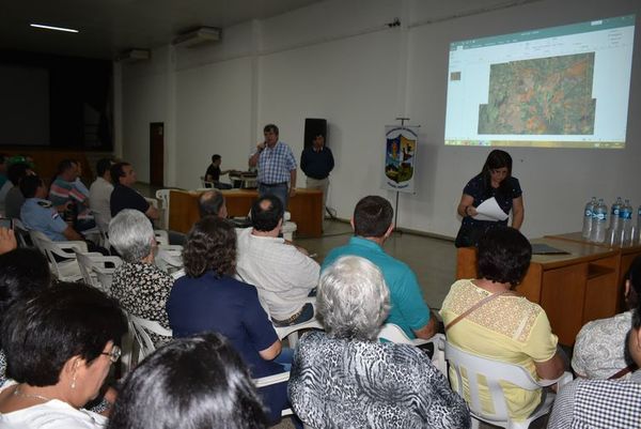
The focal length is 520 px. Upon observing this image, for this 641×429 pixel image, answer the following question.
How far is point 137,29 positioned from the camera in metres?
12.4

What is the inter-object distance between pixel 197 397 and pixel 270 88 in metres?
10.6

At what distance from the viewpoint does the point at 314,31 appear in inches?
379

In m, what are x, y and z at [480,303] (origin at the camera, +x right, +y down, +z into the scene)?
(0.59, 0.33, 1.91)

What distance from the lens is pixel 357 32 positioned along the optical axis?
8.72m

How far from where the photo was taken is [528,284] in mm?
3045

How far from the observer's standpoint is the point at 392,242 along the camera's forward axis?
24.6ft

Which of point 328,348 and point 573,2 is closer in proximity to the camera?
point 328,348

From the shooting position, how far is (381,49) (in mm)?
8375

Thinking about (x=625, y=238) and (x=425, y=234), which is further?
(x=425, y=234)

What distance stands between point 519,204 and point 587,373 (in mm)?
2092

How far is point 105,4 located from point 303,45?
4.00 meters

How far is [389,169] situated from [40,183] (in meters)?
5.17

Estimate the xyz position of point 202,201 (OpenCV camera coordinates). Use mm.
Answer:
(-860, -93, 3754)

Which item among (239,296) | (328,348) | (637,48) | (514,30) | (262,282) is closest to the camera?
(328,348)

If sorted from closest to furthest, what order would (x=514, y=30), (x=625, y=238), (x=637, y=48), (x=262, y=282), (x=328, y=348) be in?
1. (x=328, y=348)
2. (x=262, y=282)
3. (x=625, y=238)
4. (x=637, y=48)
5. (x=514, y=30)

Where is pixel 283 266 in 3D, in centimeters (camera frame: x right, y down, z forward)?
(-19, 27, 267)

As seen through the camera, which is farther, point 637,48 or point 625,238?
point 637,48

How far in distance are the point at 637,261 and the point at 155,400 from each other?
1693mm

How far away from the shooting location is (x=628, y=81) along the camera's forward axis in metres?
5.46

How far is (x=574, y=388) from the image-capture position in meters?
1.16

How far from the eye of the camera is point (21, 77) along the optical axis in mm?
15758

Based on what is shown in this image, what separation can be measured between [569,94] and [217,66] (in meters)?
8.59
